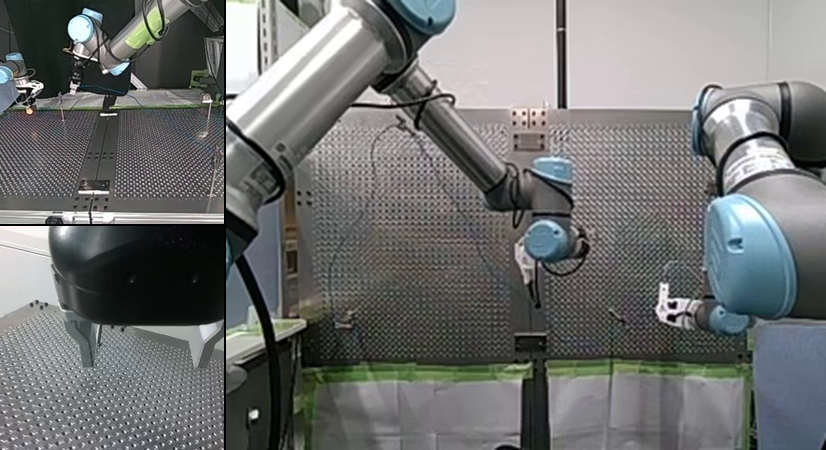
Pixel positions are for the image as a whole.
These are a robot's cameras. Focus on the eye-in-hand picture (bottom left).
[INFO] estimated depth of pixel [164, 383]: 571 millimetres
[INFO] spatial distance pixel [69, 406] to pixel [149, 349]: 293 millimetres
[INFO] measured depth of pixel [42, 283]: 1322 millimetres
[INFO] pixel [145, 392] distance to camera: 531 millimetres
